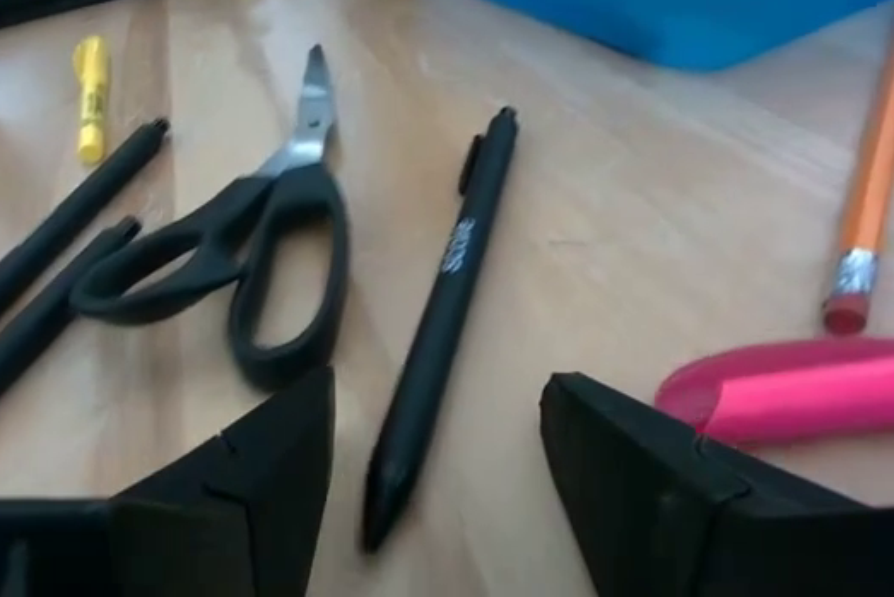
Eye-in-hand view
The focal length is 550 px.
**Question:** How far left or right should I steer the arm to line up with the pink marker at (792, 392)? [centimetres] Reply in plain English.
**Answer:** 5.9 centimeters right or so.

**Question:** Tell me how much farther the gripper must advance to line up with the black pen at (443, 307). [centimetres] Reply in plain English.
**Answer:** Roughly 1.4 centimeters.

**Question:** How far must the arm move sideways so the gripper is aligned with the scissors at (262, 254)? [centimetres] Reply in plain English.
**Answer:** Something like 4.2 centimeters left.

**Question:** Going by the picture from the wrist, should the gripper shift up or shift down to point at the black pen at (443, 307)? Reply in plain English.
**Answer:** That's a move up.

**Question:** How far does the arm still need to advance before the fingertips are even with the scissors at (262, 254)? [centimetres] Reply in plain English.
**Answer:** The scissors at (262, 254): 3.7 centimeters.

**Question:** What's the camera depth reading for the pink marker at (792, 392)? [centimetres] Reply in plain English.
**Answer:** That's 9.3 centimeters.

